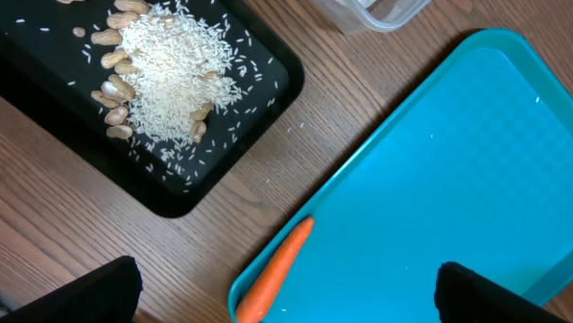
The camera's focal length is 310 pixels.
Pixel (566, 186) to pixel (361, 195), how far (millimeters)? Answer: 239 mm or so.
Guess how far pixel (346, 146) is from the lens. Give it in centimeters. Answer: It's roughly 32.0 cm from the lens.
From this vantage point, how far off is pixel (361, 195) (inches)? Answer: I'd estimate 13.1 in.
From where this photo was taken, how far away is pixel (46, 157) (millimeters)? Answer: The depth is 300 mm.
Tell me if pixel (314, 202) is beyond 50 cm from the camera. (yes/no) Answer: No.
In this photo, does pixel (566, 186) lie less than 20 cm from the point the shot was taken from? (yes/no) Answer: No.
